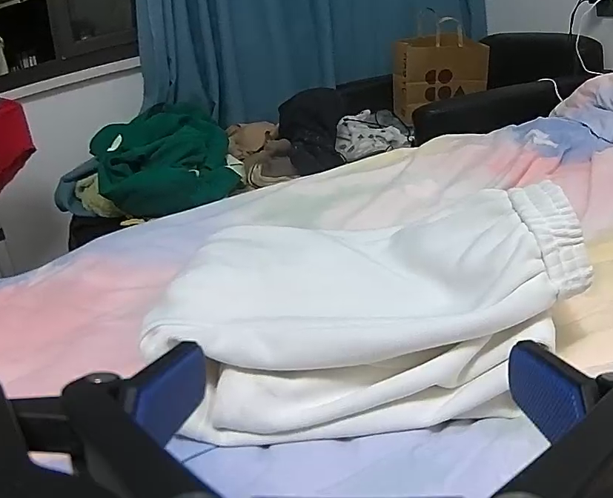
Query: What depth does the camera see the brown paper bag at <442, 70> at? Report lengths in m. Tell me briefly.
Result: It's 1.71 m away.
Query: Can you tell how far the elastic waistband at <553, 233> is from the camera? Report lengths in m. Tell me briefly.
Result: It's roughly 0.35 m from the lens.
Query: If you stretched a string from the brown paper bag at <442, 70> straight to the elastic waistband at <553, 233>, how long would it be? Report lengths in m. Tell me briefly.
Result: Roughly 1.51 m in a straight line.
Query: Find which of the green garment at <160, 166> and the spot at pixel <305, 402> lies farther from the camera. Tell me briefly.
Result: The green garment at <160, 166> is the more distant one.
Query: What depth does the camera see the spot at pixel <116, 317> at? Report lengths in m. Tell me briefly.
Result: I'd estimate 0.54 m.
Query: Tell which is farther away: the spot at pixel <190, 159> or the spot at pixel <51, 250>. Tell me briefly.
Result: The spot at pixel <51, 250>, I'd say.
